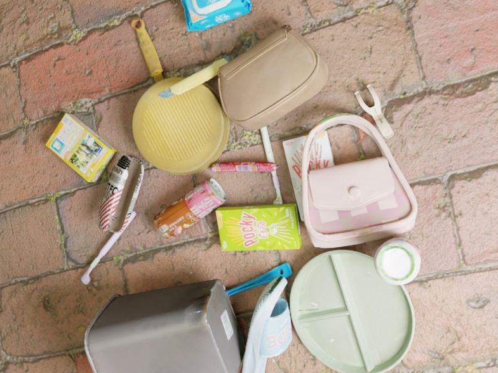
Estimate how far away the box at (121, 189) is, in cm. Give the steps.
Edge pixels: (132, 157), (109, 232)
Physical size ≈ 16.3 cm
Size in the image = sqrt((132 - 109)^2 + (232 - 157)^2) = 78 px
Focal length ≈ 580 px
Depth = focal length * physical size / size in the image = 580 * 16.3 / 78 = 121.2 cm
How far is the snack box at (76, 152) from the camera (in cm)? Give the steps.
Edge pixels: (55, 127), (105, 169)
Physical size ≈ 13.9 cm
Size in the image = sqrt((105 - 55)^2 + (169 - 127)^2) = 65 px
Depth = focal length * physical size / size in the image = 580 * 13.9 / 65 = 124.0 cm
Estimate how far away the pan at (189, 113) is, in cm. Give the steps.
Edge pixels: (143, 20), (144, 158)
Physical size ≈ 28.1 cm
Size in the image = sqrt((144 - 143)^2 + (158 - 20)^2) = 138 px
Depth = focal length * physical size / size in the image = 580 * 28.1 / 138 = 118.1 cm
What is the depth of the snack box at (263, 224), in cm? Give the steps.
Edge pixels: (217, 230), (300, 226)
Physical size ≈ 15.7 cm
Size in the image = sqrt((300 - 217)^2 + (230 - 226)^2) = 83 px
Depth = focal length * physical size / size in the image = 580 * 15.7 / 83 = 109.7 cm
